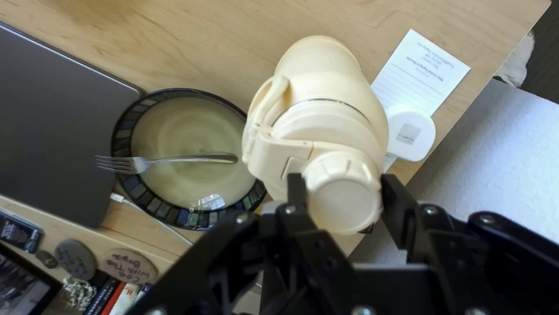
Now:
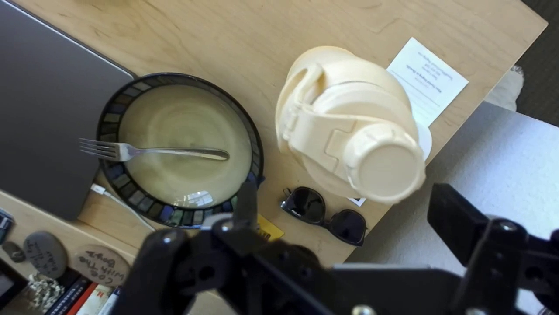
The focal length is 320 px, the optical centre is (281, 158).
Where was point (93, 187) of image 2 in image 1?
[112, 196]
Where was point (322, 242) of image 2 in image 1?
hidden
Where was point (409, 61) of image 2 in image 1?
[409, 52]
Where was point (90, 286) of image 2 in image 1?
[119, 285]
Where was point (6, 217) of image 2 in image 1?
[35, 229]
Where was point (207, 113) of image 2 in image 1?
[213, 119]
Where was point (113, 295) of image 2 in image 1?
[142, 292]
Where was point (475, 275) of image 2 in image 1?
on the gripper
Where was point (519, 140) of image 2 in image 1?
[524, 121]
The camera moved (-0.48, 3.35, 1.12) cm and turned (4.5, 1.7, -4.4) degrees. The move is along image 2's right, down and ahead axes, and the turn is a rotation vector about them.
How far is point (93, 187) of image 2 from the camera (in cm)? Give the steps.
Match in image 1: (112, 196)
Lens distortion: small
With the camera's turn undone = (112, 196) rotated by (-4.5, -1.7, 4.4) degrees = (94, 209)
Parallax in y = 209 - 187 = 22 px
Pixels from centre = 209 - 158 = 51 px
Depth = (focal length × move down - pixels from centre × move ahead) / parallax = (320 × 3.35 - 51 × 1.12) / 22 = (1072 - 57.12) / 22 = 1014.88 / 22 = 46.1 cm
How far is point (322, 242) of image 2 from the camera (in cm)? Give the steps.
Match in image 1: hidden, so can't triangulate
Estimated depth ≈ 49.6 cm
